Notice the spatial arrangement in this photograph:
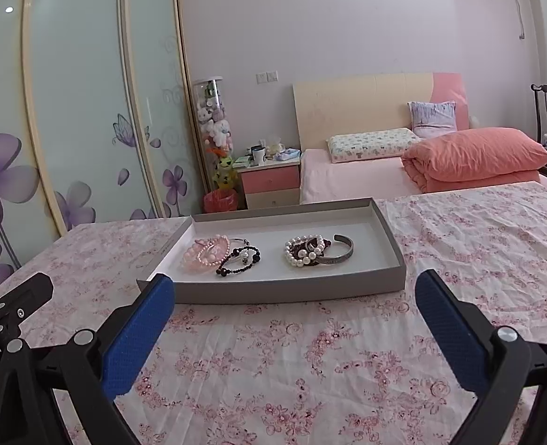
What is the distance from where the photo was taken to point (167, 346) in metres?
0.274

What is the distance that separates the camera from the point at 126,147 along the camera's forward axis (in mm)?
1446

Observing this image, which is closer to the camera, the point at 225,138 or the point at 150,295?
the point at 150,295

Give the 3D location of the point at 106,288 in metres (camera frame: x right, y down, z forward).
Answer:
(-0.255, 0.106, 0.382)

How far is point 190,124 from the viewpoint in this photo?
2241 millimetres

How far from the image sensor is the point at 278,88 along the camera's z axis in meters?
2.129

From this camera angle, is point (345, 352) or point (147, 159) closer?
point (345, 352)

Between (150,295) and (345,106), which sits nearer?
(150,295)

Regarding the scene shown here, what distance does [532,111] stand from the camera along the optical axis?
6.019 feet

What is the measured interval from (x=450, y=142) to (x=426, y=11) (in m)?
1.543

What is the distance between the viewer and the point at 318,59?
199.4 centimetres

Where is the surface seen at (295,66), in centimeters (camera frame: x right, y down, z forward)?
(16.0, -121.6, 204.2)

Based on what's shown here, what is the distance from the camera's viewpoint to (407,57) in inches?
73.84

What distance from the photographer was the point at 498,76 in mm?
1778

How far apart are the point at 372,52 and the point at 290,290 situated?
2.262 m

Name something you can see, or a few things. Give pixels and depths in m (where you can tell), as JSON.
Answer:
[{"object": "silver bangle", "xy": [341, 250]}, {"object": "shallow grey tray", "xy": [292, 292], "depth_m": 0.303}, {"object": "pearl bracelet", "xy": [304, 250]}, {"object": "black bead bracelet", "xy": [240, 260]}]

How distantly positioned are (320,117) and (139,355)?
7.362 ft

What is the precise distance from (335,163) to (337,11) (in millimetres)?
1275
